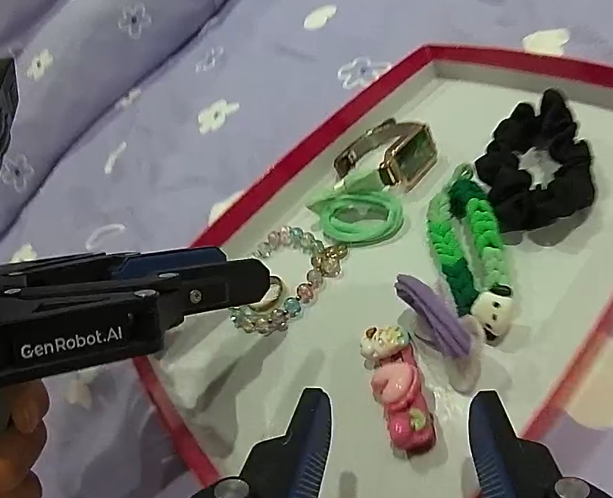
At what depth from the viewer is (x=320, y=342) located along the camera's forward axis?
0.217 metres

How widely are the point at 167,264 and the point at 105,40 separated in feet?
1.589

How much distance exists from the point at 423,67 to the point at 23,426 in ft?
1.086

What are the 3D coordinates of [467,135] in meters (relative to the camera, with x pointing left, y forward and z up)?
(-0.096, 0.267, 0.071)

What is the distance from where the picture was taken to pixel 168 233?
13.34 inches

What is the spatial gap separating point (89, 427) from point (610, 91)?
36.8 cm

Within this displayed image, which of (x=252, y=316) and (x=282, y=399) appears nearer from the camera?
(x=282, y=399)

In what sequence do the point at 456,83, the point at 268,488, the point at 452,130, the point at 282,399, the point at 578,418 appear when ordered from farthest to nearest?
the point at 456,83
the point at 452,130
the point at 282,399
the point at 578,418
the point at 268,488

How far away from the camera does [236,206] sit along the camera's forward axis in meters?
0.286

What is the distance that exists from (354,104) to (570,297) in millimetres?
197

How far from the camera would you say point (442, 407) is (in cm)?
16.5

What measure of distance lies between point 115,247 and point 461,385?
294 mm

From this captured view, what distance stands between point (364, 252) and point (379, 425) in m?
0.097

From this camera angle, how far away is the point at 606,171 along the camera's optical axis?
0.652 feet

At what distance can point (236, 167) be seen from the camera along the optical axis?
1.150ft

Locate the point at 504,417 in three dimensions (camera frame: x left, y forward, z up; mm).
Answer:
(-46, 99, -40)

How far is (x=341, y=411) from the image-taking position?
0.187m

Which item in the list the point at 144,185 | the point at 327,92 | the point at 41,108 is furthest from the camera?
the point at 41,108

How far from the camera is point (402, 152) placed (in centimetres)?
25.4

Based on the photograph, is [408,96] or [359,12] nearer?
[408,96]

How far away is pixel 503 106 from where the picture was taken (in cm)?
26.9

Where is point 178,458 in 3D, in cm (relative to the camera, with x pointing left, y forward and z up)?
(6.4, 19.9, -9.6)

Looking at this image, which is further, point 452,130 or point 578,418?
point 452,130
